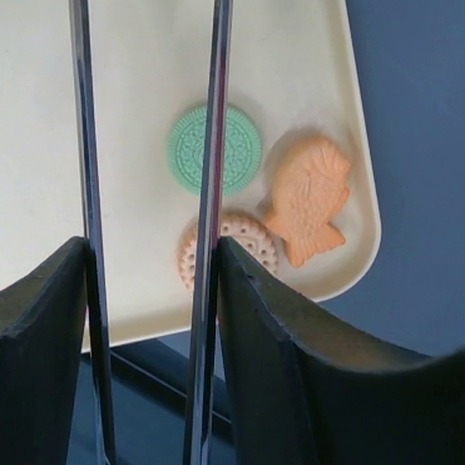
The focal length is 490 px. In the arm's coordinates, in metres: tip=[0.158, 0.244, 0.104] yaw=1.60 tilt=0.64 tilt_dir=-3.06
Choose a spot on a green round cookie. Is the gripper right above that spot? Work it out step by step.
Green round cookie: at (243, 143)
Spot straight below the gripper: (162, 177)
Gap right in the picture ≈ 0.037 m
Gap up in the picture ≈ 0.018 m
Picture right, in the arm's axes = (cos(yaw), sin(yaw)) = (cos(1.60), sin(1.60)) = (-0.029, 1.000)
Picture up, in the arm's axes = (-sin(yaw), cos(yaw)) = (-1.000, -0.029)
Move = gap right × picture right + gap up × picture up = 0.037 × (-0.029, 1.000) + 0.018 × (-1.000, -0.029) = (-0.019, 0.036) m
Goal = tip + move = (0.158, 0.244) + (-0.019, 0.036) = (0.139, 0.280) m
Length of the move = √((-0.019)² + 0.036²) = 0.041 m
Lined up (within 0.02 m)? 0.041 ≥ 0.02, so no
